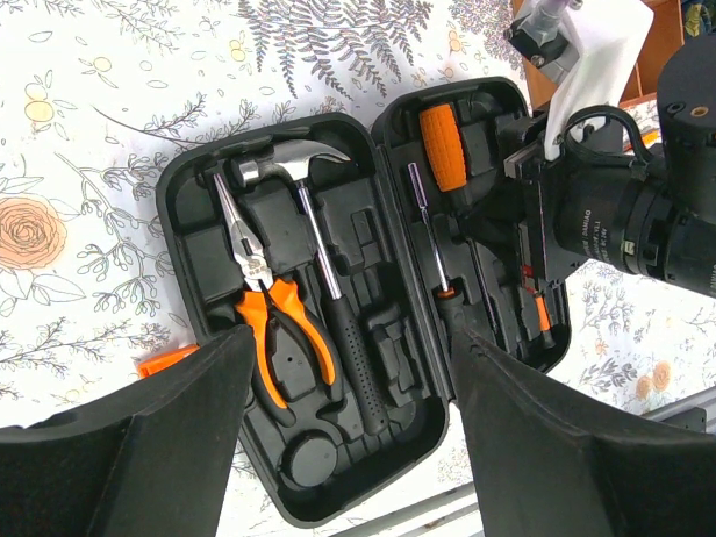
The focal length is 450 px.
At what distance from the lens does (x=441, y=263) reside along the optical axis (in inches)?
13.14

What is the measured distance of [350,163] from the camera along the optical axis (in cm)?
30.5

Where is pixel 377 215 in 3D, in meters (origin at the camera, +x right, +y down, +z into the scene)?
(0.013, -0.036, 0.309)

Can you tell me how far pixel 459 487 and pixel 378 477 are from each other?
4.38 inches

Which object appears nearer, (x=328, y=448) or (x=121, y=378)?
(x=121, y=378)

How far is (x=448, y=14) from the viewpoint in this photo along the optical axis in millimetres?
363

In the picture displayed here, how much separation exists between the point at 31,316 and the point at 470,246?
28.9cm

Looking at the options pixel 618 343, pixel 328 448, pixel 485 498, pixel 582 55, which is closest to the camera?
pixel 485 498

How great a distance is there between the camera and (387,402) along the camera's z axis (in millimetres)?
330

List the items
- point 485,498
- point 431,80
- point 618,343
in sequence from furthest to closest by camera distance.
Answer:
point 618,343 → point 431,80 → point 485,498

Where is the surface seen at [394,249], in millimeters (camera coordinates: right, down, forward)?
(26, -13, 318)

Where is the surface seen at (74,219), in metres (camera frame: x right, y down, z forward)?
(-0.156, -0.027, 0.248)

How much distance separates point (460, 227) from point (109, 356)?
252mm

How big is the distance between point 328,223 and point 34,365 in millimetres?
183

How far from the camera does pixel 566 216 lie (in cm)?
24.3

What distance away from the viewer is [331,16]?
1.033 ft

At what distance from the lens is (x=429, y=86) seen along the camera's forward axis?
1.172 feet

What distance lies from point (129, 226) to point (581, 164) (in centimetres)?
25.5

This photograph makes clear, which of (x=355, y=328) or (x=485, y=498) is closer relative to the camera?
(x=485, y=498)

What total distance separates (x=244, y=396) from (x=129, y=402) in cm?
5.6

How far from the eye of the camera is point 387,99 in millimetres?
340

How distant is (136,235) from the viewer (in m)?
0.263

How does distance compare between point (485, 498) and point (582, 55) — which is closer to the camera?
point (485, 498)
